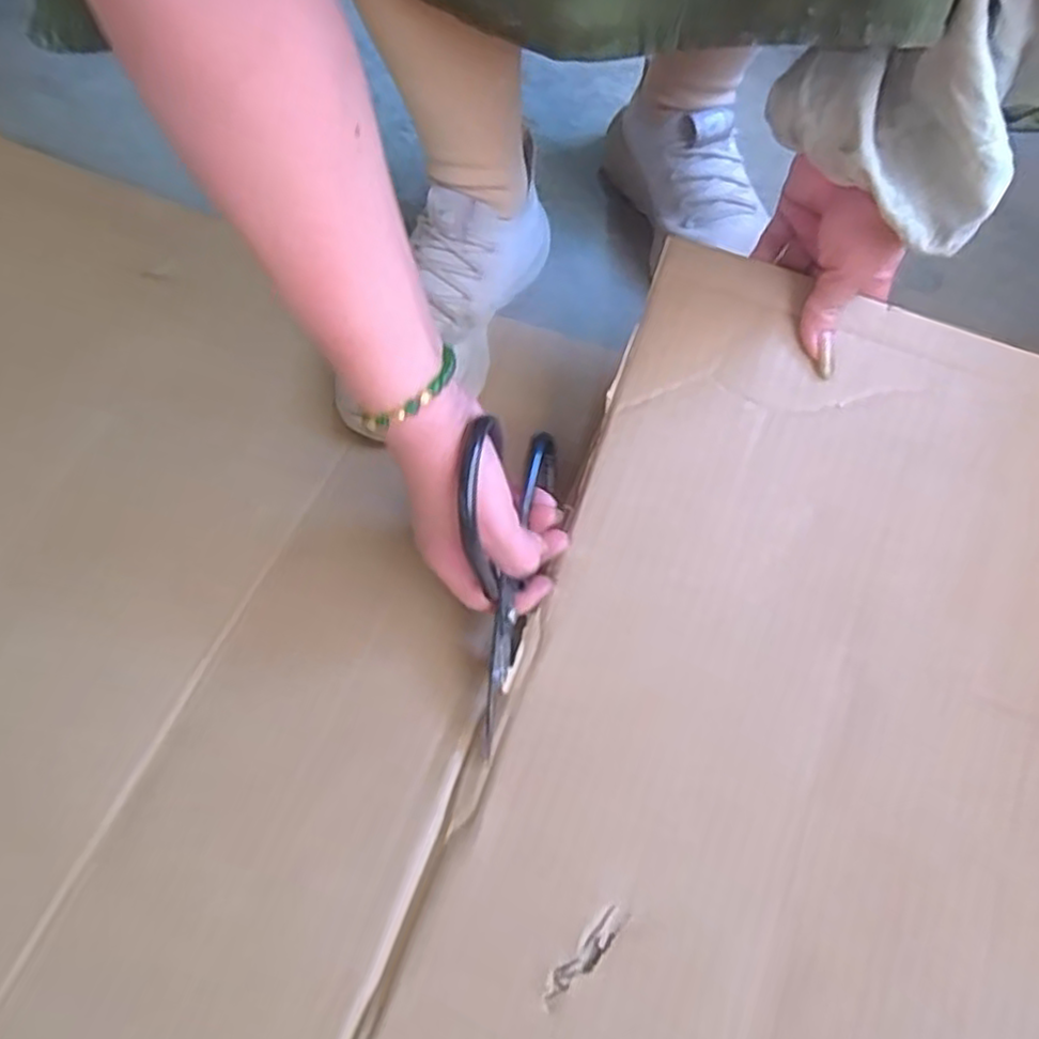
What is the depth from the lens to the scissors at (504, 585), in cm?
39.3
